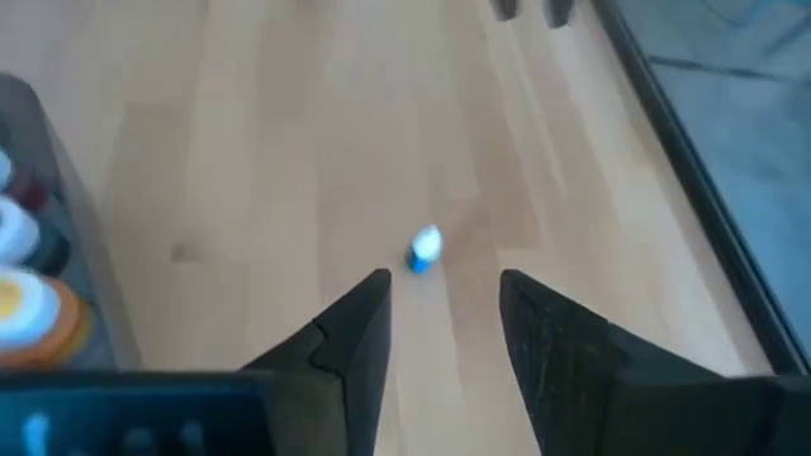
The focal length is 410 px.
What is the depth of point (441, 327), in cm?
29.1
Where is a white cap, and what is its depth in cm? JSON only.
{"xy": [29, 297], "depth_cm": 14.8}
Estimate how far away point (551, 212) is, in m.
0.37
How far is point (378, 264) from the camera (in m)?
0.30
